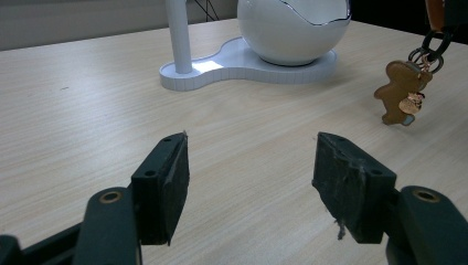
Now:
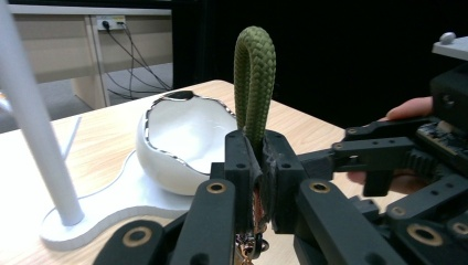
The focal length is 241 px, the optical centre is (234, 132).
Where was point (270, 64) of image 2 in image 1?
moved
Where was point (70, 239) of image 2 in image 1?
[184, 78]
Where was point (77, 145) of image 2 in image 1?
hidden
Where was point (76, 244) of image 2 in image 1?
[188, 86]
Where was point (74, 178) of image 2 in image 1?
hidden
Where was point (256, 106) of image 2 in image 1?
moved
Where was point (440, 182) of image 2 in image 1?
out of view
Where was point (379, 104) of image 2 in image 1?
out of view
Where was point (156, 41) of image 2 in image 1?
out of view
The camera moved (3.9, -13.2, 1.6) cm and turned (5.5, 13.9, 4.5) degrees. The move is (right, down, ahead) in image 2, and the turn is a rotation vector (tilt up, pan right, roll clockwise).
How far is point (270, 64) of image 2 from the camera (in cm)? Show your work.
Match in image 1: it moved, so can't triangulate
Depth by eye ~ 8.3 cm
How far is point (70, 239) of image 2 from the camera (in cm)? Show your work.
Match in image 1: (184, 78)
Lens distortion: small
Corrected for the turn = (184, 78) rotated by (-5.5, -13.9, -4.5) degrees = (116, 105)
Parallax in y = 105 - 239 = -134 px
Pixels from centre = 105 - 132 = -27 px
Depth = (focal length * move down - pixels from centre * move ahead) / parallax = (241 * (-13.2) - (-27) * 1.6) / (-134) = (-3181.2 - (-43.2)) / (-134) = -3138 / (-134) = 23.4 cm
